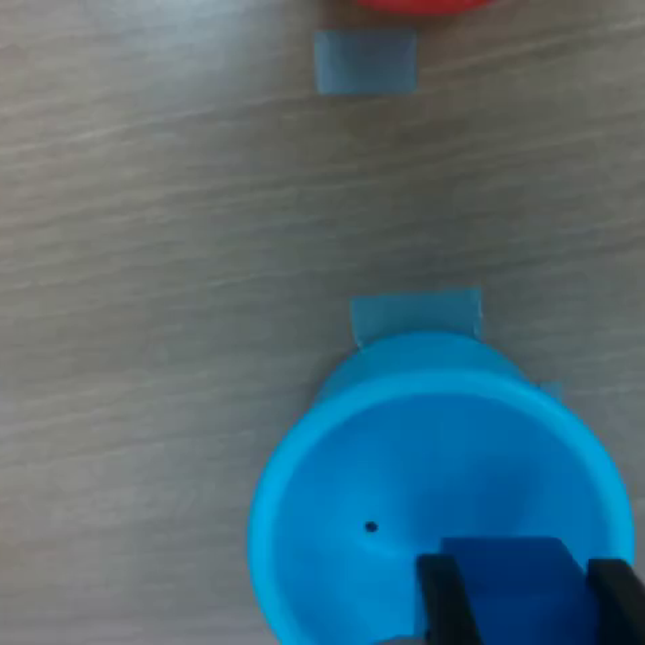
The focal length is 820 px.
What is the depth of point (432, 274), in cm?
27.2
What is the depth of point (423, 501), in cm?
28.4
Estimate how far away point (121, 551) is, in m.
0.300
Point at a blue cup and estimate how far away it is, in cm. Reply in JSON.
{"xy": [427, 442], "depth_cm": 27.9}
